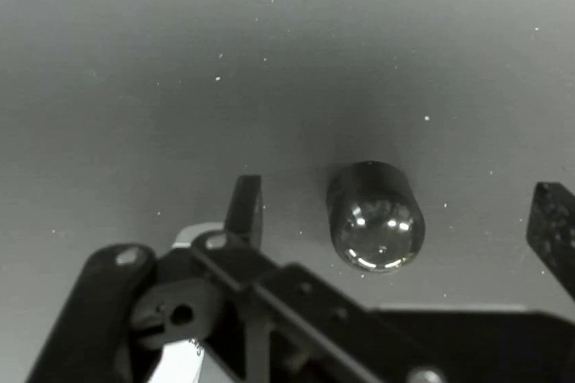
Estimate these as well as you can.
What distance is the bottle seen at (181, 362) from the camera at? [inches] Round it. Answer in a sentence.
Along the camera's viewing axis, the bottle seen at (181, 362) is 11 in out.

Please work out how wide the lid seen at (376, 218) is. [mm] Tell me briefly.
The lid seen at (376, 218) is roughly 49 mm across.

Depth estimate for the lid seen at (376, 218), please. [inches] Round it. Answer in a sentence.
The z-distance from the camera to the lid seen at (376, 218) is 10 in.

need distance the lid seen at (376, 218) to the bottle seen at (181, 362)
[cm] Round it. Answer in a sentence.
The estimated distance from the bottle seen at (181, 362) to the lid seen at (376, 218) is 13 cm.

